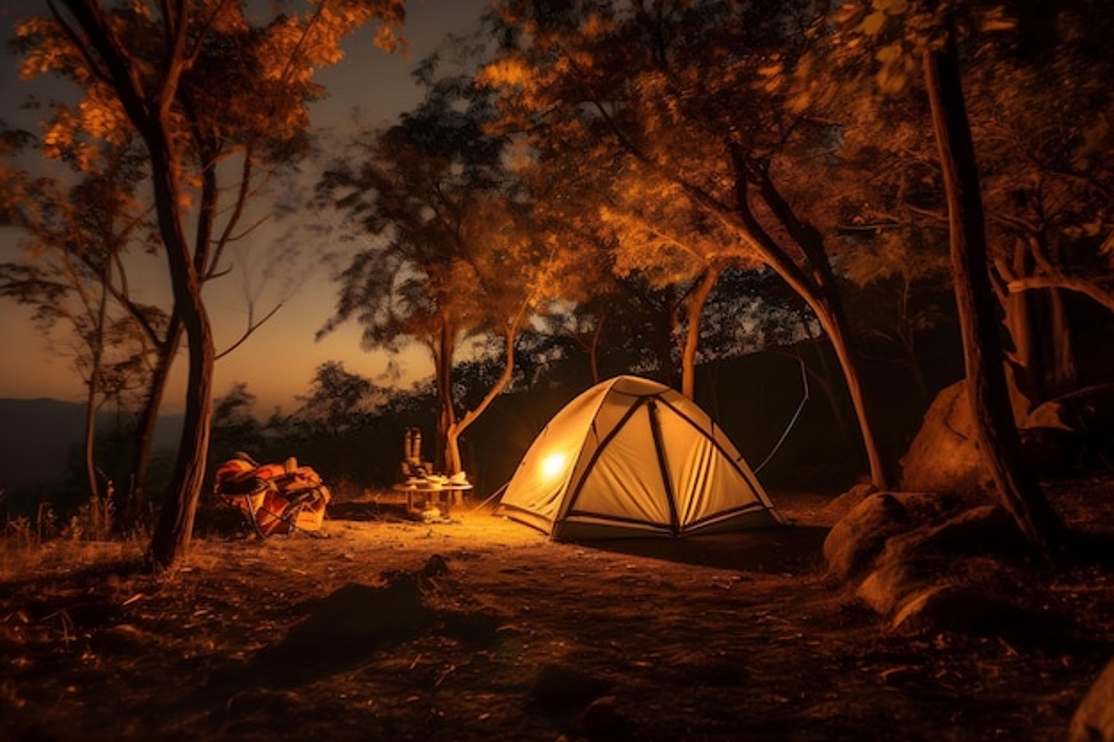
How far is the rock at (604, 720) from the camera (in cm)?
396.7
